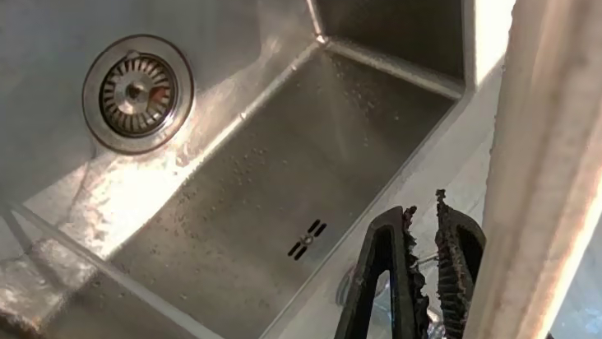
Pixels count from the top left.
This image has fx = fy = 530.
Operator: Before I do anything, I need to know how wide the drain at pixel column 138, row 93 is. (Unit: inches) Leave out the unit.
Robot: 4.4
Operator: What depth would a depth sensor at the camera report for the drain at pixel column 138, row 93 (inches)? Leave out the unit.
Robot: 20.0
